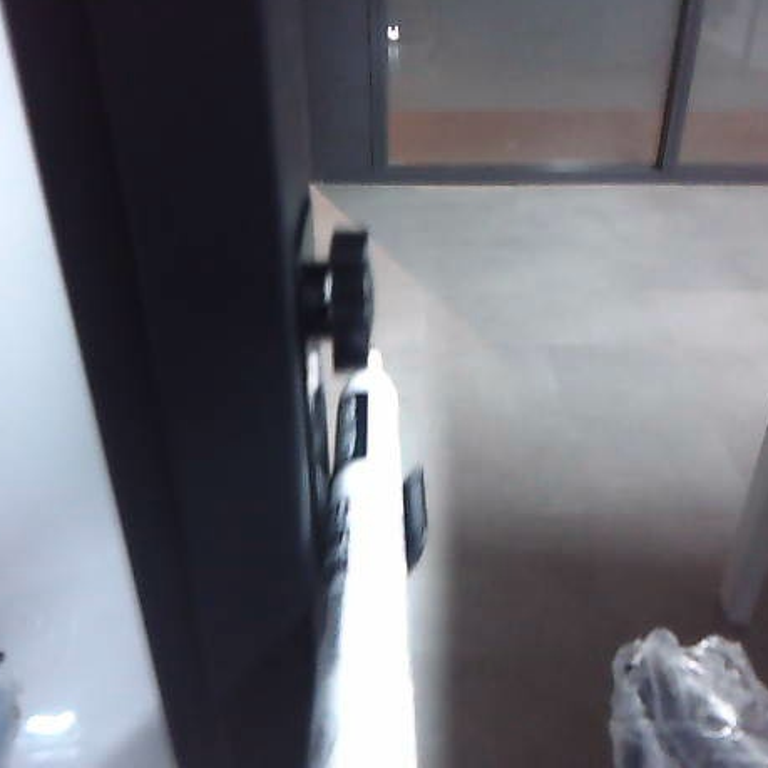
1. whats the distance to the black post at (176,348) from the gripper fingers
roughly 4.6 cm
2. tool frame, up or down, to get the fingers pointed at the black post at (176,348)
up
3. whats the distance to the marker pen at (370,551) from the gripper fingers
roughly 3.8 cm
